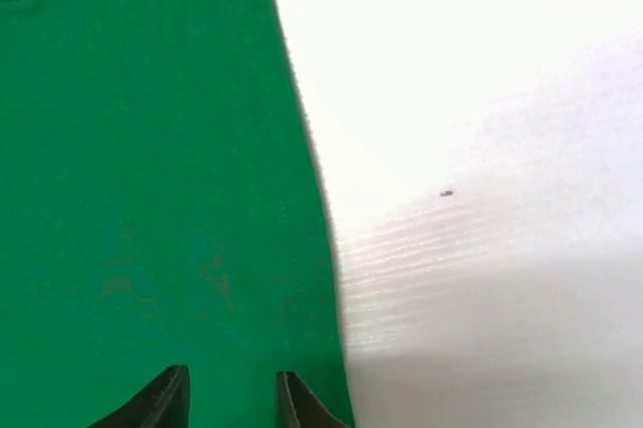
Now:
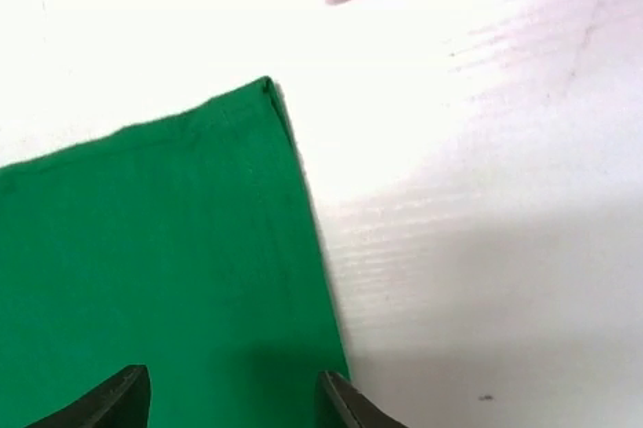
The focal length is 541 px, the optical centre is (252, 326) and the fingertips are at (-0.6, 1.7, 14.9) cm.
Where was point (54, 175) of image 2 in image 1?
[34, 1]
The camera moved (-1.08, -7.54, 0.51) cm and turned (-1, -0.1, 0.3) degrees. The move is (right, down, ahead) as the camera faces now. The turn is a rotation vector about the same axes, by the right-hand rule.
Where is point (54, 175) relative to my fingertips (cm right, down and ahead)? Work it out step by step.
Same point in image 1: (34, 1)
Lens distortion: small
Without the rotation = (34, 1) rotated by (1, 0.1, -0.3) degrees = (31, -11)
Disparity in y = -11 - 175 = -186 px
Pixels from centre = -11 - 326 = -337 px
Depth = (focal length * move down - pixels from centre * move ahead) / disparity = (541 * (-7.54) - (-337) * 0.51) / (-186) = (-4079.14 - (-171.87)) / (-186) = -3907.27 / (-186) = 21.0 cm
Right of the camera = (x - centre x) * depth / focal length = (54 - 252) * 21.0 / 541 = -7.7 cm
Down from the camera = (y - centre y) * depth / focal length = (175 - 326) * 21.0 / 541 = -5.9 cm
Offset = (right, down, depth) - fingertips = (-7.7, -5.9, 21.0) - (-0.6, 1.7, 14.9) = (-7.1, -7.6, 6.1) cm
Between the fingers? no
